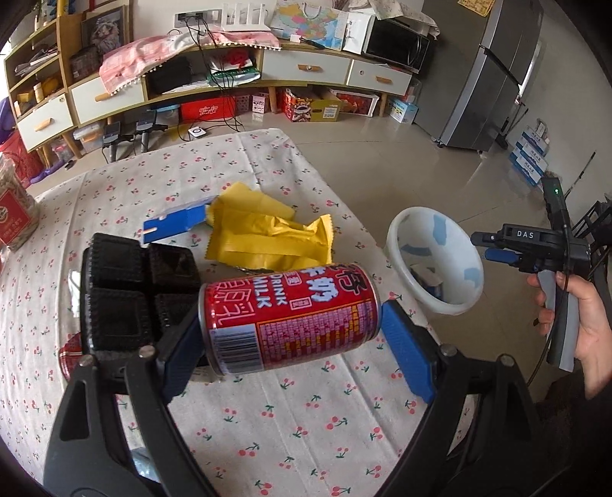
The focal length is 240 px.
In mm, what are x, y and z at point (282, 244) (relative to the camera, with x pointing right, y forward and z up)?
(-13, 218, -4)

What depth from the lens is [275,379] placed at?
0.18 m

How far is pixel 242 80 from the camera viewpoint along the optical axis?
859 millimetres

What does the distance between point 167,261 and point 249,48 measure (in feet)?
3.78

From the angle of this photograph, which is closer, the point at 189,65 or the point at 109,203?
the point at 109,203

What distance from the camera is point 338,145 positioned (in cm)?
103.3

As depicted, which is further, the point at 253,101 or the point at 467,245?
the point at 253,101

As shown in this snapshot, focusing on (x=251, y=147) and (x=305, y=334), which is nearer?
(x=305, y=334)

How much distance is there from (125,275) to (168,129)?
111.8 centimetres

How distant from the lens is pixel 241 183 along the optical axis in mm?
269

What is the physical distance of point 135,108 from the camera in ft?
2.49

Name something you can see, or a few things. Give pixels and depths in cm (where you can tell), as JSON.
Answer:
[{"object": "black plastic tray", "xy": [130, 291], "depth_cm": 13.6}, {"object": "red milk-drink can", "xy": [287, 317], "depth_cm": 9.2}, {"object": "long cabinet", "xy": [306, 69], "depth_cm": 94.3}, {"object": "bin", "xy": [398, 245]}, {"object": "grey fridge", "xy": [493, 73]}, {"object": "yellow wrapper", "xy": [264, 233], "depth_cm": 22.7}]

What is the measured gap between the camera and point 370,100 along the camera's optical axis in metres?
1.25

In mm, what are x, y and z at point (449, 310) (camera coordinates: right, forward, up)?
(201, 252, -92)

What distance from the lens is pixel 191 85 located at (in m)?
0.84

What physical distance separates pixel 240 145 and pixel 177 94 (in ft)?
2.67

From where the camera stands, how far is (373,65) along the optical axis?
0.99 meters

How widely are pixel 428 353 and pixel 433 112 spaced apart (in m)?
1.73
